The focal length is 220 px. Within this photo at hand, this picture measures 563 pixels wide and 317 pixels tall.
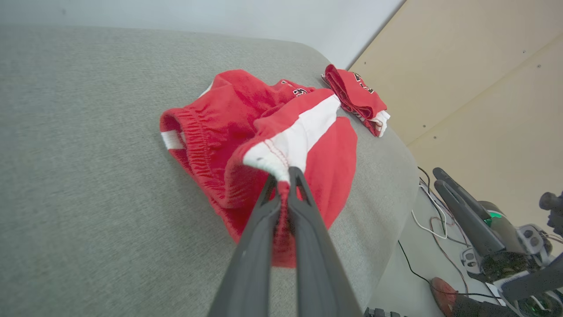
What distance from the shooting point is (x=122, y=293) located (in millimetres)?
132

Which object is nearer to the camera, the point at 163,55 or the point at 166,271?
the point at 166,271

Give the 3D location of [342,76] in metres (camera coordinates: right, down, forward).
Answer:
(0.115, -0.170, 0.391)

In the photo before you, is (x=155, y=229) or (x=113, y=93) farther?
(x=113, y=93)

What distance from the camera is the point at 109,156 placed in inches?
6.58

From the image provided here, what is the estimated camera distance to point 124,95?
20.3cm

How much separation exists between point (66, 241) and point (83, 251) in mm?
12

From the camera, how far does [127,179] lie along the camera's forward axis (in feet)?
0.545

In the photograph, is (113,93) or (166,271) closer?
(166,271)

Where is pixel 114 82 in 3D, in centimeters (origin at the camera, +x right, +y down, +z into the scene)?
(-16.7, -8.6, 20.6)

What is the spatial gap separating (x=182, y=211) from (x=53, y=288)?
0.292 feet

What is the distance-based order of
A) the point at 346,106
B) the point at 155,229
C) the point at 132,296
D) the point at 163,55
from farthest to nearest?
1. the point at 346,106
2. the point at 163,55
3. the point at 155,229
4. the point at 132,296

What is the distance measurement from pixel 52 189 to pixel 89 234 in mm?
40

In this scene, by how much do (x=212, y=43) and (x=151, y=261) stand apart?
0.347 m

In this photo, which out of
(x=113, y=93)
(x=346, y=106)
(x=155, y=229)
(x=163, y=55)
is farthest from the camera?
(x=346, y=106)

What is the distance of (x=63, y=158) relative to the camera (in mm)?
148

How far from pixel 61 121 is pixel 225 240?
16.4cm

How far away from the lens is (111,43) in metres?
0.238

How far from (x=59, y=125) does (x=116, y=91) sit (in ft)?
0.201

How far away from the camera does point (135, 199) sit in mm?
163

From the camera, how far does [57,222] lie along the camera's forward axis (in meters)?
0.129

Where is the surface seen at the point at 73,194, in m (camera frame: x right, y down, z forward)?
(-0.144, 0.019, 0.141)

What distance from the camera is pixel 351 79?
1.301ft
